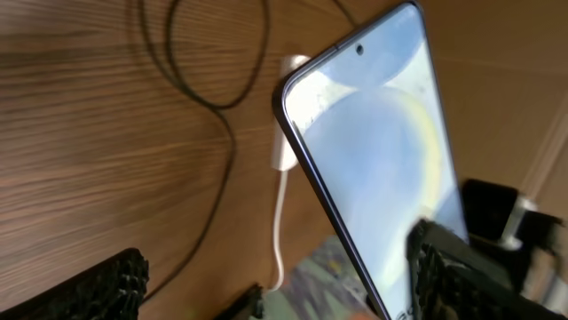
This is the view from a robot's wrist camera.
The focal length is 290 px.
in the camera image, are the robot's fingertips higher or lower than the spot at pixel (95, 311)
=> The robot's fingertips are higher in the camera image.
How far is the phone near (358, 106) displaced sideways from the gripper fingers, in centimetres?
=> Should be 2.9 centimetres right.
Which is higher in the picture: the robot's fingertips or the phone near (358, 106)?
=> The phone near (358, 106) is higher in the picture.
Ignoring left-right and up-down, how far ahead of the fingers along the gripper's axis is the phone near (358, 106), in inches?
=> 1.5 inches more.
